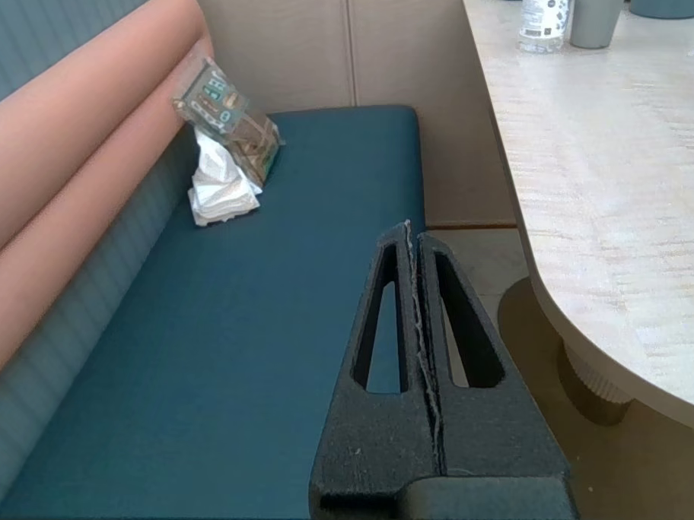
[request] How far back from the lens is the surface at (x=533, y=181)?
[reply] 0.478 meters
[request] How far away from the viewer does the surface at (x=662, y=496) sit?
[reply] 0.836 meters
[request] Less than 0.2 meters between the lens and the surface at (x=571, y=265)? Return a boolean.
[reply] false
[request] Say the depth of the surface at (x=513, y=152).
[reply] 0.524 meters
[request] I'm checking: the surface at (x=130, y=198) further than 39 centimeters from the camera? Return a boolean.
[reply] true
